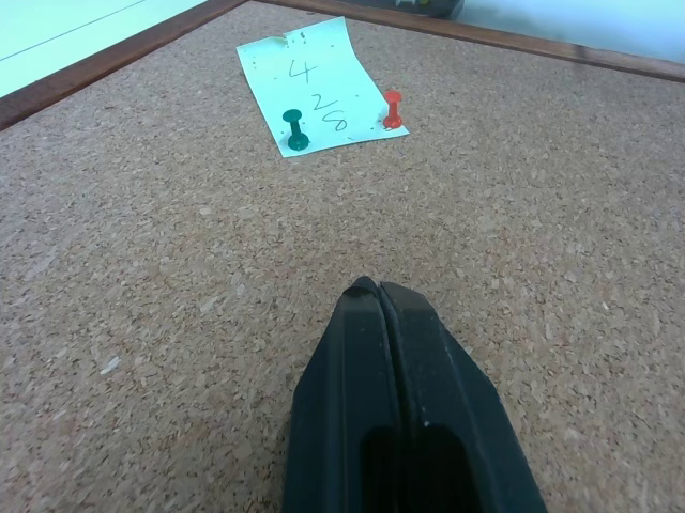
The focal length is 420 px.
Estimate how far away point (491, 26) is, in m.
0.273
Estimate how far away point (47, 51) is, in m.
0.223
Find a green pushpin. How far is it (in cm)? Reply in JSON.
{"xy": [294, 128], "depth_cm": 15.1}
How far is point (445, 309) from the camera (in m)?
0.107
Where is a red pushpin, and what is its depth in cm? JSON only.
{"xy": [393, 110], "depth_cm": 15.9}
